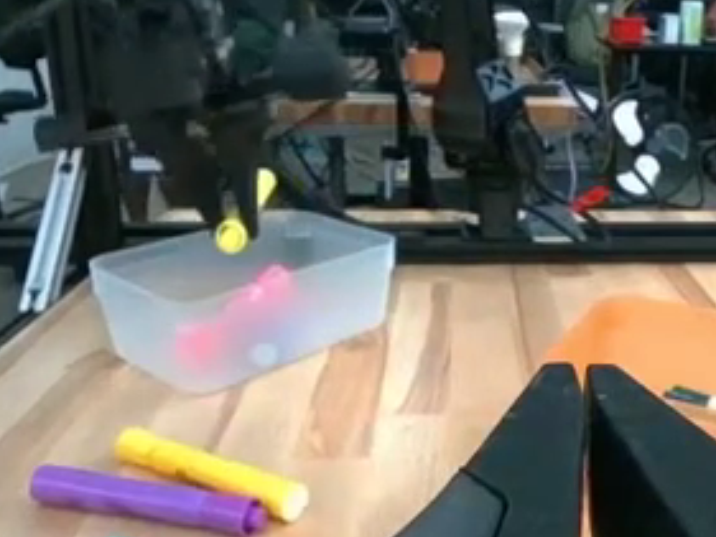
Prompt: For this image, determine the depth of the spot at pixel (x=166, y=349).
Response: 0.551 metres

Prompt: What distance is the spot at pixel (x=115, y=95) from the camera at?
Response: 0.480 metres

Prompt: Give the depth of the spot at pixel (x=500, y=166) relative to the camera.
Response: 0.749 metres

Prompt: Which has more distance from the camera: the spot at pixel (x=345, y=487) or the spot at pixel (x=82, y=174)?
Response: the spot at pixel (x=82, y=174)

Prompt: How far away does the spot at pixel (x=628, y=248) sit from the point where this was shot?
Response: 0.755 metres

